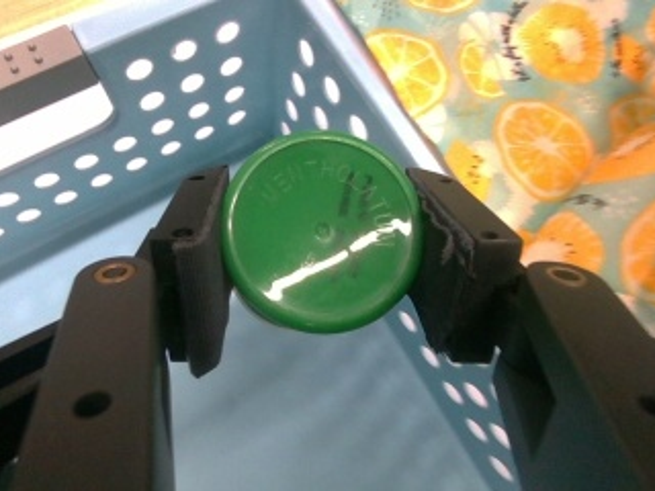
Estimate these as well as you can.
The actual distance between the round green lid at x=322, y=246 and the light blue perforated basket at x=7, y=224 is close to 13.8 cm.
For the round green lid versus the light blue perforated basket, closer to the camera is the round green lid.
